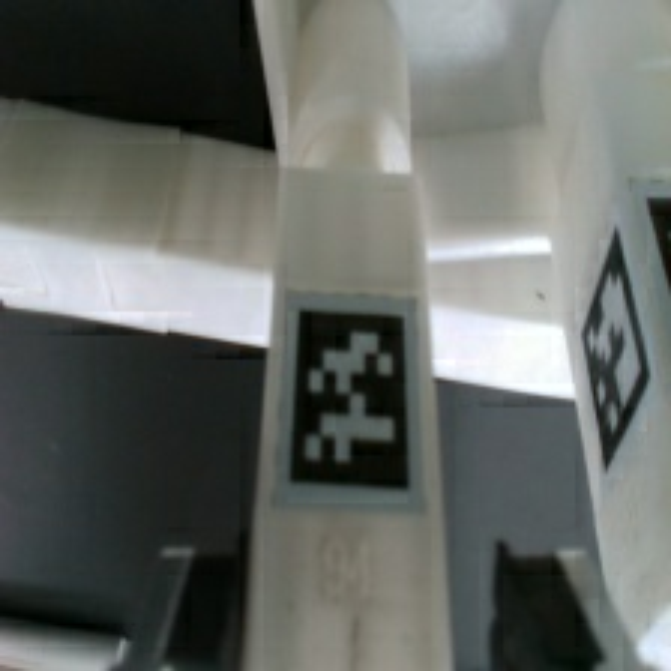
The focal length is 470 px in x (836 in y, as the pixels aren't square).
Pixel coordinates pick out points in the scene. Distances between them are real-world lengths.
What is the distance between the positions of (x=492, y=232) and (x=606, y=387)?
0.143ft

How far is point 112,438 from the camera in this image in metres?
0.242

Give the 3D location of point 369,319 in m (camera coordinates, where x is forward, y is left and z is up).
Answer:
(0.087, -0.005, 0.001)

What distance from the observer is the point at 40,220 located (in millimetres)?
132

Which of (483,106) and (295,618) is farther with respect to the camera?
(483,106)

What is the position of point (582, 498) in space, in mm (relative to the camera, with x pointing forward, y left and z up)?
(248, -126, -50)

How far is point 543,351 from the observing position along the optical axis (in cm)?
14.6

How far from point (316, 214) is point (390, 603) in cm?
4.2

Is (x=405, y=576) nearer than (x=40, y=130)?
Yes

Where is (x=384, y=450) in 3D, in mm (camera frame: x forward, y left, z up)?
(75, -7, -11)

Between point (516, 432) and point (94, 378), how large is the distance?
0.196 m

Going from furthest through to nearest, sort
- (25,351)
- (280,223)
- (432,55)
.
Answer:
(25,351) > (432,55) > (280,223)

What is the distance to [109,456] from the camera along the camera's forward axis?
0.250m

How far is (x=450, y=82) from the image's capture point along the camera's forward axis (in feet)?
0.446

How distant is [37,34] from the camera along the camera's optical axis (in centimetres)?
13.7

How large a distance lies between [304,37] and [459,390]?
0.121m

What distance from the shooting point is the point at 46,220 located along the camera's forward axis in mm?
132

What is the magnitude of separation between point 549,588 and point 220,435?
184 mm

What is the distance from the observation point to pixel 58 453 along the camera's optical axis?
25.1 centimetres

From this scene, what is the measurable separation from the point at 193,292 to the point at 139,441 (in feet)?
0.411

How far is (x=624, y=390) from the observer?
0.089 metres

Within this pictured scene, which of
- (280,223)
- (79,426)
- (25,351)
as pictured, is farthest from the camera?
(79,426)

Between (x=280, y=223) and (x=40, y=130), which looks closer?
(x=280, y=223)
